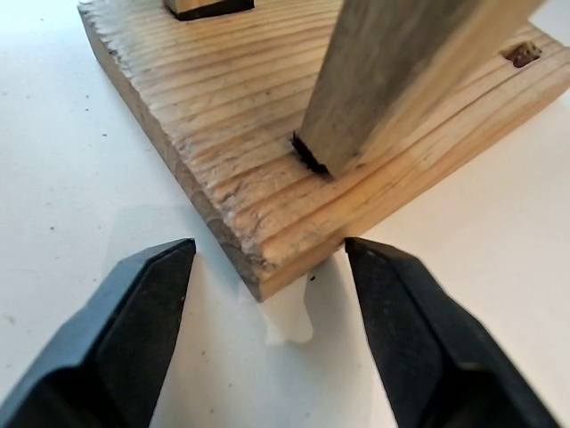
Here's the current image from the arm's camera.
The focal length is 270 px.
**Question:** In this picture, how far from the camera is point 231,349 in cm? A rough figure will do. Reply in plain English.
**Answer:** It's roughly 9 cm from the lens.

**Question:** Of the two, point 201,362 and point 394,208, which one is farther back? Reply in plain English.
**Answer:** The more distant is point 394,208.

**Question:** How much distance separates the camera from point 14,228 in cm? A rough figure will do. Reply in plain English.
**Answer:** Its depth is about 10 cm.

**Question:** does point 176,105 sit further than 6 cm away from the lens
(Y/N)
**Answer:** Y

